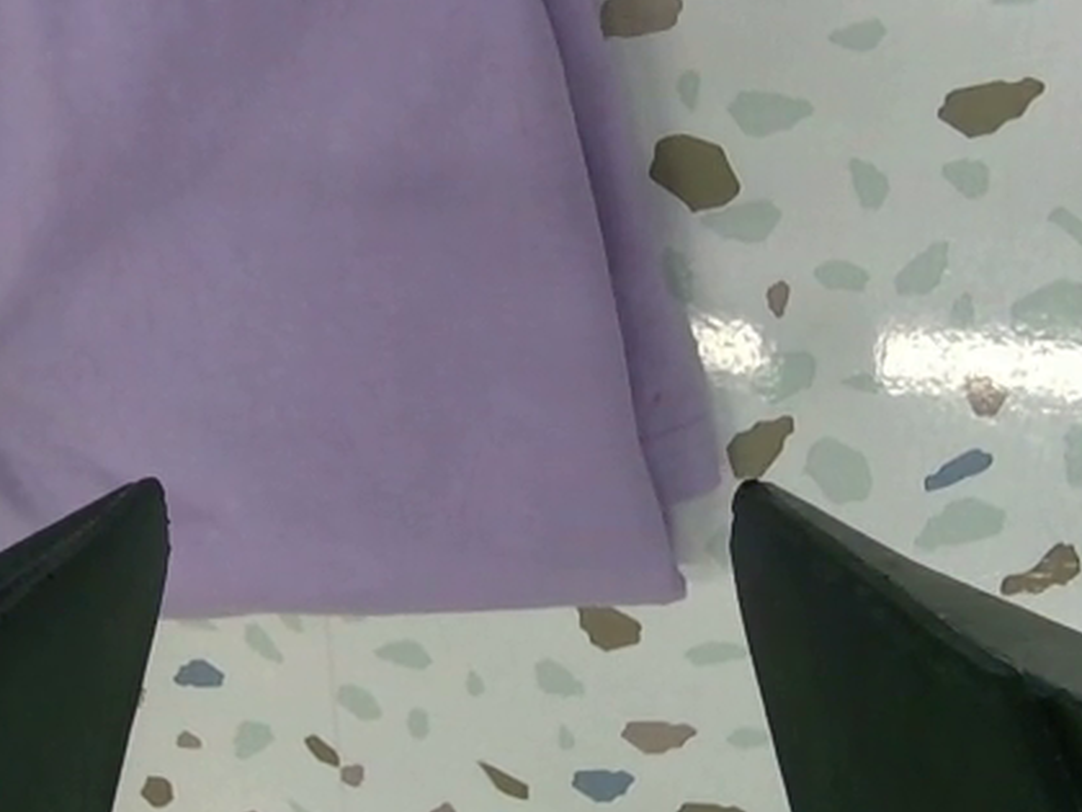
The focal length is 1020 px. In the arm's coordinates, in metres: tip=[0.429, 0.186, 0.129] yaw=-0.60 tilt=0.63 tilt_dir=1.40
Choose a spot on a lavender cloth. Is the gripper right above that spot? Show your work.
Lavender cloth: pixel (186, 96)
Spot straight below the gripper: (578, 327)
Offset right in the picture ≈ -0.098 m
Offset up in the picture ≈ 0.053 m
Picture right, in the arm's axes = (cos(yaw), sin(yaw)) = (cos(-0.60), sin(-0.60)) = (0.825, -0.565)
Picture up, in the arm's axes = (-sin(yaw), cos(yaw)) = (0.565, 0.825)
Move = offset right × picture right + offset up × picture up = -0.098 × (0.825, -0.565) + 0.053 × (0.565, 0.825) = (-0.051, 0.099) m
Goal = tip + move = (0.429, 0.186) + (-0.051, 0.099) = (0.378, 0.285) m
Length of the move = √((-0.051)² + 0.099²) = 0.111 m
Lined up (within 0.02 m)? 0.111 ≥ 0.02, so no
